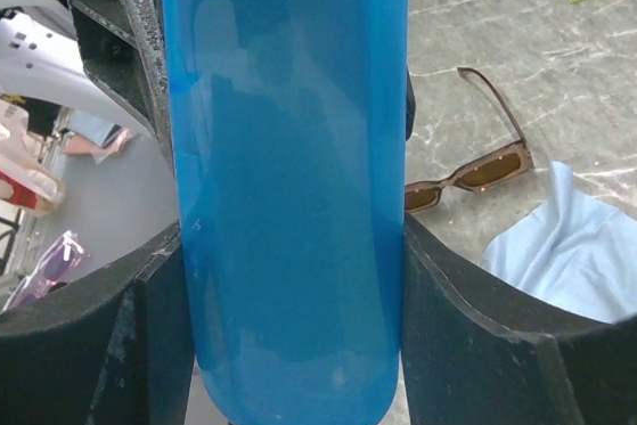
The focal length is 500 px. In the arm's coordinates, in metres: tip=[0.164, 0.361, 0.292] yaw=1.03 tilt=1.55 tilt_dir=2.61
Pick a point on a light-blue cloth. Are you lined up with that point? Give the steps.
Light-blue cloth: pixel (576, 255)
Spot straight below the gripper: (512, 407)
Error right in the image ≈ 0.069 m
Error up in the image ≈ 0.094 m
Image right, in the arm's axes = (cos(yaw), sin(yaw)) = (cos(1.03), sin(1.03)) = (0.515, 0.857)
Image up, in the arm's axes = (-sin(yaw), cos(yaw)) = (-0.857, 0.515)
Move = error right × image right + error up × image up = 0.069 × (0.515, 0.857) + 0.094 × (-0.857, 0.515) = (-0.045, 0.108) m
Target = tip + move = (0.164, 0.361) + (-0.045, 0.108) = (0.119, 0.469) m
Distance to move = √((-0.045)² + 0.108²) = 0.117 m
Lined up (within 0.02 m)? 0.117 ≥ 0.02, so no
